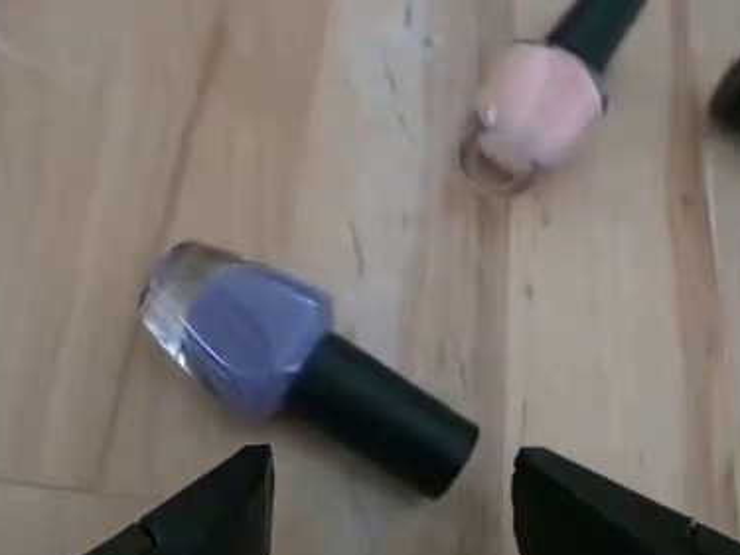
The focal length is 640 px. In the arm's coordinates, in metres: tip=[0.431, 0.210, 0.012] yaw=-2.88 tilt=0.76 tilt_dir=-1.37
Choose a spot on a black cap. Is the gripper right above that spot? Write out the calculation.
Black cap: at (352, 396)
Going straight down, the gripper lands at: (385, 471)
Error right in the image ≈ -0.006 m
Error up in the image ≈ 0.012 m
Image right, in the arm's axes = (cos(yaw), sin(yaw)) = (cos(-2.88), sin(-2.88)) = (-0.966, -0.259)
Image up, in the arm's axes = (-sin(yaw), cos(yaw)) = (0.259, -0.966)
Move = error right × image right + error up × image up = -0.006 × (-0.966, -0.259) + 0.012 × (0.259, -0.966) = (0.009, -0.010) m
Target = tip + move = (0.431, 0.210) + (0.009, -0.010) = (0.440, 0.200) m
Distance to move = √(0.009² + (-0.010)²) = 0.013 m
Lined up (within 0.02 m)? 0.013 < 0.02, so yes
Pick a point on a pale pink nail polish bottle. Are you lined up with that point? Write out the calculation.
Pale pink nail polish bottle: at (541, 97)
Going straight down, the gripper lands at: (385, 471)
Error right in the image ≈ 0.036 m
Error up in the image ≈ 0.080 m
Image right, in the arm's axes = (cos(yaw), sin(yaw)) = (cos(-2.88), sin(-2.88)) = (-0.966, -0.259)
Image up, in the arm's axes = (-sin(yaw), cos(yaw)) = (0.259, -0.966)
Move = error right × image right + error up × image up = 0.036 × (-0.966, -0.259) + 0.080 × (0.259, -0.966) = (-0.014, -0.087) m
Target = tip + move = (0.431, 0.210) + (-0.014, -0.087) = (0.417, 0.123) m
Distance to move = √((-0.014)² + (-0.087)²) = 0.088 m
Lined up (within 0.02 m)? 0.088 ≥ 0.02, so no
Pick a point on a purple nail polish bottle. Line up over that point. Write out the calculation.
Purple nail polish bottle: at (237, 318)
Going straight down, the gripper lands at: (385, 471)
Error right in the image ≈ -0.026 m
Error up in the image ≈ 0.026 m
Image right, in the arm's axes = (cos(yaw), sin(yaw)) = (cos(-2.88), sin(-2.88)) = (-0.966, -0.259)
Image up, in the arm's axes = (-sin(yaw), cos(yaw)) = (0.259, -0.966)
Move = error right × image right + error up × image up = -0.026 × (-0.966, -0.259) + 0.026 × (0.259, -0.966) = (0.032, -0.018) m
Target = tip + move = (0.431, 0.210) + (0.032, -0.018) = (0.463, 0.192) m
Distance to move = √(0.032² + (-0.018)²) = 0.037 m
Lined up to begin with (within 0.02 m)? 0.037 ≥ 0.02, so no
